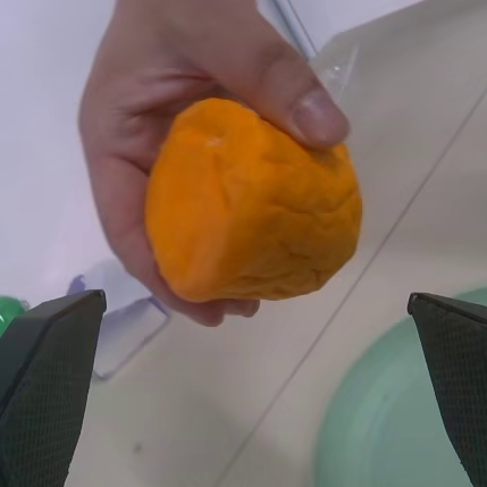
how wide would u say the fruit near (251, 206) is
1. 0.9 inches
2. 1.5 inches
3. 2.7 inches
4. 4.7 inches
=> 3
